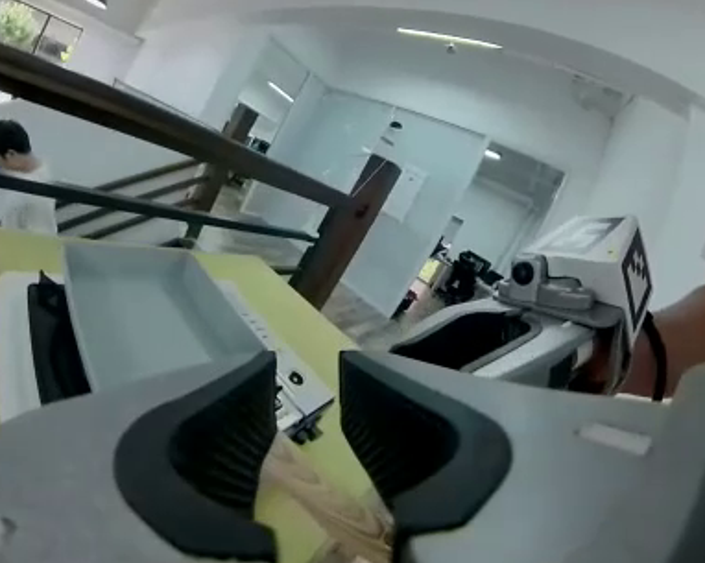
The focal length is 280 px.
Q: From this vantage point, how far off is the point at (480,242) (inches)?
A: 250.9 inches
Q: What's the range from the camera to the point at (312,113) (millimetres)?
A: 3939 millimetres
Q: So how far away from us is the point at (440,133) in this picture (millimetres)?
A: 3131 millimetres
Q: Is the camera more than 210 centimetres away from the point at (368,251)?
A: yes
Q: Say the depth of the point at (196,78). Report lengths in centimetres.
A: 258.2 centimetres
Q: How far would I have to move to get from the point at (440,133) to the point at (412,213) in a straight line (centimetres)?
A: 107.7 centimetres
